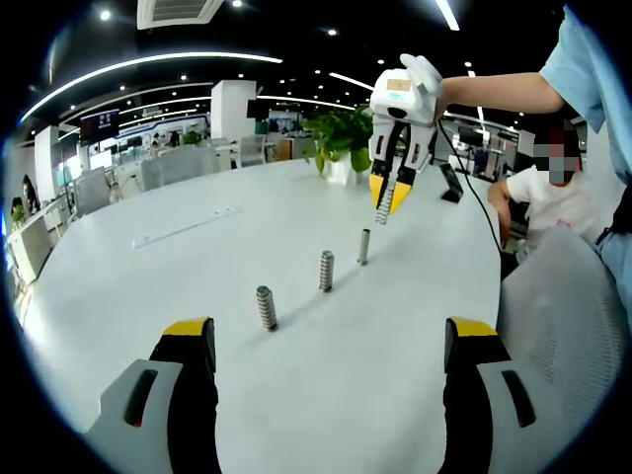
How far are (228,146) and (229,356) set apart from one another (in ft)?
11.16

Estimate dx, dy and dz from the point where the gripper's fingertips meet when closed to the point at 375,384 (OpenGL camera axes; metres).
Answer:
(0.043, -0.084, -0.037)

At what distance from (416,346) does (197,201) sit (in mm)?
670

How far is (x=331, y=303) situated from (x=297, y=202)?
1.212 ft

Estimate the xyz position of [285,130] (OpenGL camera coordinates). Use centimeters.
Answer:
(-120.7, 303.5, -571.7)

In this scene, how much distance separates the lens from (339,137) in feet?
2.11

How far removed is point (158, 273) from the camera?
265 millimetres

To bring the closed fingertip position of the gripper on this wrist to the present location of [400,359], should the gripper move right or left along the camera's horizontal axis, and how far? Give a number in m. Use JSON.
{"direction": "right", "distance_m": 0.073}

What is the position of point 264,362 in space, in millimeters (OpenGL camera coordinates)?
(-61, -129, -170)

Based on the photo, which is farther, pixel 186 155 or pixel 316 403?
pixel 186 155

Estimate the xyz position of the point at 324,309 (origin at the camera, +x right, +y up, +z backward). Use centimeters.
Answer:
(-0.2, -9.4, -24.0)

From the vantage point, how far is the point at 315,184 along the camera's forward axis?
75.9 cm

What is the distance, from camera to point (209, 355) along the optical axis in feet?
0.24

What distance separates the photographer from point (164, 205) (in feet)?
1.78

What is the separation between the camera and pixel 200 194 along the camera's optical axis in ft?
2.11

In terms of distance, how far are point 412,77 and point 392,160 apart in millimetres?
127

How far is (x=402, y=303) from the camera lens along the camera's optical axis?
24.9cm

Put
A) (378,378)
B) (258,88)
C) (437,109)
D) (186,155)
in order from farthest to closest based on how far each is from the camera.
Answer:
(258,88) → (186,155) → (437,109) → (378,378)

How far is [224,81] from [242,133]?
65.74 inches

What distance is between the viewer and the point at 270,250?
1.158ft

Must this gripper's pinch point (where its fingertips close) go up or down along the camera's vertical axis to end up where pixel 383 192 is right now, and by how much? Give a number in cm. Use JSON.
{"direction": "up", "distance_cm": 11.2}

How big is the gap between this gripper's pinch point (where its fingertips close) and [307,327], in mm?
113

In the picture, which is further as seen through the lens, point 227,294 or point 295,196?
point 295,196

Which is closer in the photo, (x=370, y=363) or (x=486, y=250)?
(x=370, y=363)

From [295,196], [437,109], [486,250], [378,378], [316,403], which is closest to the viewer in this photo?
[316,403]

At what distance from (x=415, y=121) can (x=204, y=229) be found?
44.5 centimetres

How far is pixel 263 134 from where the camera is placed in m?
3.30
